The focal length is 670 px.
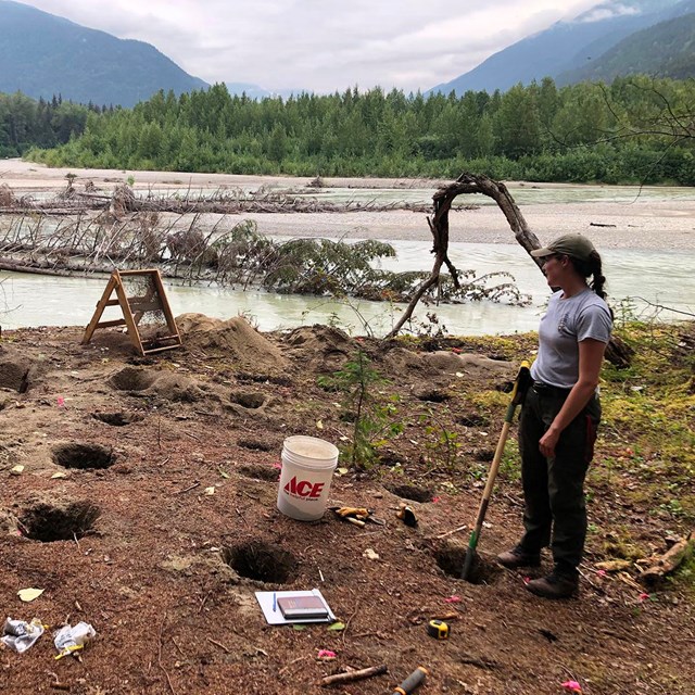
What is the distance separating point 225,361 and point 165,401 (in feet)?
5.62

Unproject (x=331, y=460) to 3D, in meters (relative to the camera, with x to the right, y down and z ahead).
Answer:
(-0.09, 0.66, 3.89)

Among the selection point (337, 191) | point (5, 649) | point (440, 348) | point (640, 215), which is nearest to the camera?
point (5, 649)

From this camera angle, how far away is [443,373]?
7.95 meters

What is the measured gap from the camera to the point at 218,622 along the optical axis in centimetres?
295

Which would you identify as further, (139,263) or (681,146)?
(139,263)

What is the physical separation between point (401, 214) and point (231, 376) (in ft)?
92.8

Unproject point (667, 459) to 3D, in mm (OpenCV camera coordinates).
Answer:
(2675, 940, 5582)

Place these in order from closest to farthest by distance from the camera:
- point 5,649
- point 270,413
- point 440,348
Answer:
1. point 5,649
2. point 270,413
3. point 440,348

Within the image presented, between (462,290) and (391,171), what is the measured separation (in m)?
60.7

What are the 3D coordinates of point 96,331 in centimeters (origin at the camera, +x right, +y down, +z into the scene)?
(-321, -20, 851)

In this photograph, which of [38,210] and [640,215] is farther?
[640,215]

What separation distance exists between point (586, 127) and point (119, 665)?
9.16 m

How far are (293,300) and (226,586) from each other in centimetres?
1123

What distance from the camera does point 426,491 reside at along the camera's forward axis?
4918 mm

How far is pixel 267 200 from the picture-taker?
35781 millimetres

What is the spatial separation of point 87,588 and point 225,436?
239 centimetres

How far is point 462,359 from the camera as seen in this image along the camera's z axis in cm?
825

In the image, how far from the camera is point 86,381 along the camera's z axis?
6.50m

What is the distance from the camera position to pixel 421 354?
847 cm

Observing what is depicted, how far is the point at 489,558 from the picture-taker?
3887mm

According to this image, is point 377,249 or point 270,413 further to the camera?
point 377,249

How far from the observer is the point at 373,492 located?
469cm
